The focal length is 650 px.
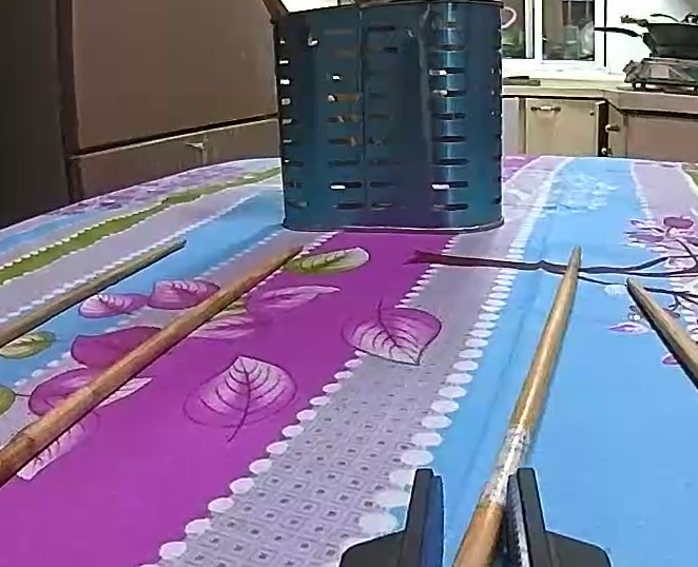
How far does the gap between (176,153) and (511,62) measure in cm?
271.4

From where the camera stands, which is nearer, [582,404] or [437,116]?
[582,404]

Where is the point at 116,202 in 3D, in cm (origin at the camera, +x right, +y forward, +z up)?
(-23.5, 62.1, 8.1)

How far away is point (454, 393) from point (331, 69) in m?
0.260

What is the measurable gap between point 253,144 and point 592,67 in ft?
8.386

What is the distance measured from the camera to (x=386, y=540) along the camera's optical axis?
0.326 ft

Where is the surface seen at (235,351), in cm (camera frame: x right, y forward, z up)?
(-4.1, 22.9, -2.4)

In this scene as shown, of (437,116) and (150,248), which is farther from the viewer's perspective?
(150,248)

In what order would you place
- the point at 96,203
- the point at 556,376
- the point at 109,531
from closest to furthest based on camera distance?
the point at 109,531, the point at 556,376, the point at 96,203

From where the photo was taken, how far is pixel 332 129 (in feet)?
1.289

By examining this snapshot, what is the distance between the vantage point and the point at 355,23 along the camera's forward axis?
366 millimetres

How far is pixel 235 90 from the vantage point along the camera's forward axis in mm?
1215

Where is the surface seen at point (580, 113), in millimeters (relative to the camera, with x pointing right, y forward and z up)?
(1039, 2785, 799)

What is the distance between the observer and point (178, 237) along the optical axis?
42.7cm

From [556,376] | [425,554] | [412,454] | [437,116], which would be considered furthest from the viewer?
[437,116]

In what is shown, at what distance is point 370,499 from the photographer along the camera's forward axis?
138 mm

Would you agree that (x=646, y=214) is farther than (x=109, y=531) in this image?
Yes

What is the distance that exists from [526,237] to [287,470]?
0.244 meters

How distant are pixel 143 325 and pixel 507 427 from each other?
0.550 feet

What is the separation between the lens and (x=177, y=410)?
0.619ft

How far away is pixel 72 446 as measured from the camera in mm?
171

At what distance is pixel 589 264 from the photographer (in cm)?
29.9

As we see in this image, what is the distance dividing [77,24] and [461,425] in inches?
35.68
